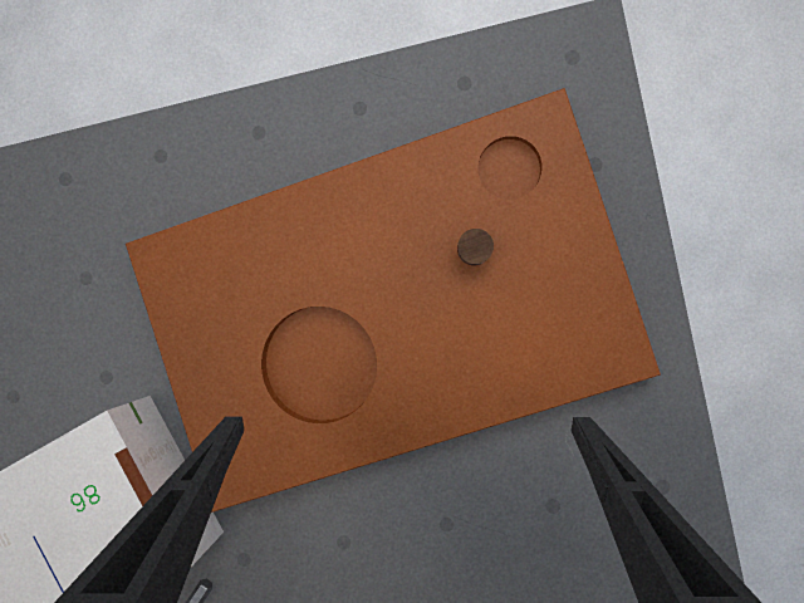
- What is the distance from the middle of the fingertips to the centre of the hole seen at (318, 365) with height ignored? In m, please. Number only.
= 0.04
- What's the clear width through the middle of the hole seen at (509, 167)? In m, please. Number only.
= 0.02
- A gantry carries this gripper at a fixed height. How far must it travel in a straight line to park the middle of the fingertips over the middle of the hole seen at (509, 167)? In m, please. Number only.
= 0.09
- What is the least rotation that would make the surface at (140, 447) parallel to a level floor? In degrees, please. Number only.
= 90
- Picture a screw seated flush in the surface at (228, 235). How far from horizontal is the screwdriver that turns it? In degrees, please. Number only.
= 90
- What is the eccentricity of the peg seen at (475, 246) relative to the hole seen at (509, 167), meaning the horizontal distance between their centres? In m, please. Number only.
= 0.03
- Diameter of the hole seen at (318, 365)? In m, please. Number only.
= 0.04
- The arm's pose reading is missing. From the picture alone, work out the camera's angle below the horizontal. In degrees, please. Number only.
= 85
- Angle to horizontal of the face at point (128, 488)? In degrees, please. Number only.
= 0
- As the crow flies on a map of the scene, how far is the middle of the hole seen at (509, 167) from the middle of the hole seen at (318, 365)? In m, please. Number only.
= 0.10
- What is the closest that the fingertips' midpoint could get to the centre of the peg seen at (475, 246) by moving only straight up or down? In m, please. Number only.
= 0.06
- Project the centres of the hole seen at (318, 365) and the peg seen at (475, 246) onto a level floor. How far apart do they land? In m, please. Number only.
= 0.07
